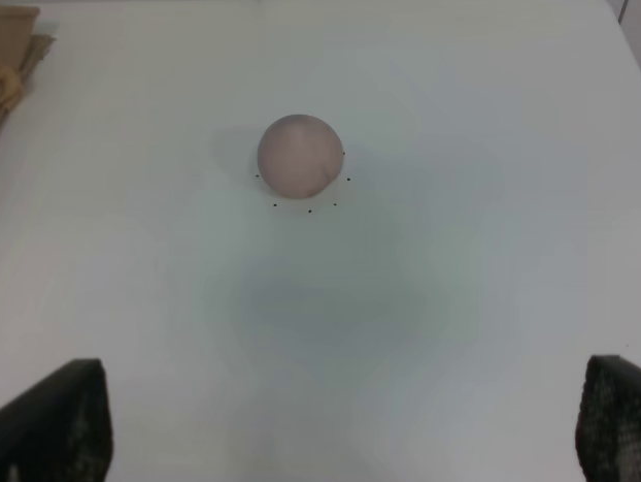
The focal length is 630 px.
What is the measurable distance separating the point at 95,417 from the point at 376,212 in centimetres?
30.6

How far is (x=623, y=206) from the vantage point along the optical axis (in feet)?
1.30

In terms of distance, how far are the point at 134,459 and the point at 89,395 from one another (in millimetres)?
218

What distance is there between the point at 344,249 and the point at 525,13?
305 millimetres

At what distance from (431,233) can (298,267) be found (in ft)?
0.28

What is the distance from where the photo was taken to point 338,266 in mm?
370

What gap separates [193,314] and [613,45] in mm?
398

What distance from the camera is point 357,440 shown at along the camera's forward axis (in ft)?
0.99

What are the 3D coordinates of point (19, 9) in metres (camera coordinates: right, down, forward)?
(-0.248, -0.190, 0.522)

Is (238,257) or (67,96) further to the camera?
(67,96)

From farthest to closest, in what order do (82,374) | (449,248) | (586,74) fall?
(586,74)
(449,248)
(82,374)

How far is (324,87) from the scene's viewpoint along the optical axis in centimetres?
48.3

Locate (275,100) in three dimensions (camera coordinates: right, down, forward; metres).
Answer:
(-0.034, -0.106, 0.475)

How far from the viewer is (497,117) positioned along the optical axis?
45.4 centimetres

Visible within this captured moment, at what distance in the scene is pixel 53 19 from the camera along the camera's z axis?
1.824 ft

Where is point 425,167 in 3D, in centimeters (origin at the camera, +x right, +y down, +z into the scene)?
(7.0, -4.9, 42.2)

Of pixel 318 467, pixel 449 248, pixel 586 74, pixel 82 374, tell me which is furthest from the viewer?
pixel 586 74

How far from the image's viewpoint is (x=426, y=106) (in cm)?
46.4

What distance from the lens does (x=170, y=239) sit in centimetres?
38.8

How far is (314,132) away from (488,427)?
18.8 cm

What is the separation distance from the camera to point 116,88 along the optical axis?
0.49 meters

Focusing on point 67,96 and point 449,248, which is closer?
point 449,248

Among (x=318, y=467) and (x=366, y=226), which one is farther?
(x=366, y=226)
